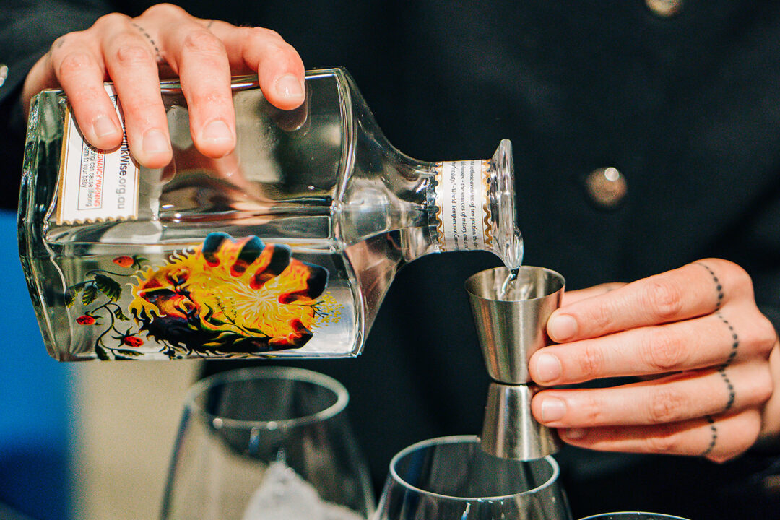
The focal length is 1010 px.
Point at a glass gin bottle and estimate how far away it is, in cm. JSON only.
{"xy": [240, 228], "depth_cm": 41.5}
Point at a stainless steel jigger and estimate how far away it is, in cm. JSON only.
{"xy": [513, 354], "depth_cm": 41.0}
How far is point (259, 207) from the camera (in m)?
0.417
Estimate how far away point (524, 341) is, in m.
0.409
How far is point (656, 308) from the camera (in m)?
0.469
